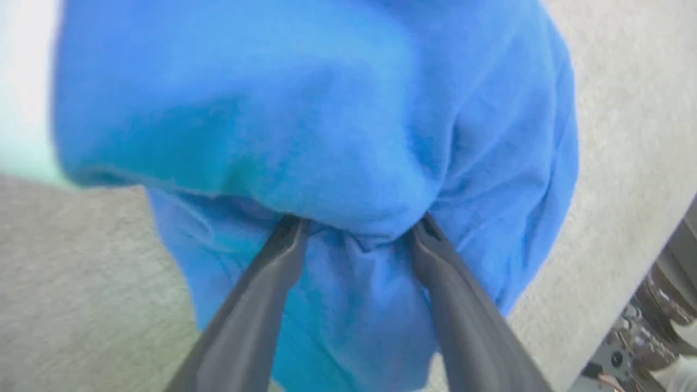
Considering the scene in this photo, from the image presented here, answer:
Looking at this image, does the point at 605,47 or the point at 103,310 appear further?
the point at 605,47

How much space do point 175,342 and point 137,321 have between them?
1.6 centimetres

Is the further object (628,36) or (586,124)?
(628,36)

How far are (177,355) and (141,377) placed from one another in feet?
0.047

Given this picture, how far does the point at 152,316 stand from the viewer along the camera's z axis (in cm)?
9.5

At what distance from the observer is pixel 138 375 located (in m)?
0.091

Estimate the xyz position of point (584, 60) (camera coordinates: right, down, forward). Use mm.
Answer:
(157, -84, 168)

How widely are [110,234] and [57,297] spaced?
2.8cm

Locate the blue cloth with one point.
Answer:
(327, 109)

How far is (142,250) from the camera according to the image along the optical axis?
0.319ft

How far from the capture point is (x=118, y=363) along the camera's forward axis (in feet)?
0.297

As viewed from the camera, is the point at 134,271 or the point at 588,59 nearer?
the point at 134,271

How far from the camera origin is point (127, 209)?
0.098m

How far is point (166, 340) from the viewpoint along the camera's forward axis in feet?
0.311

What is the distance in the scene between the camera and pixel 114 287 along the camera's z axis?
0.094 meters

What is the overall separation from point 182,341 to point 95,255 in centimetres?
4.5

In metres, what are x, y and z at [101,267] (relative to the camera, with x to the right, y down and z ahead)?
(-0.090, 0.030, 0.094)

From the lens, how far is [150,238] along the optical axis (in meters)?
0.098
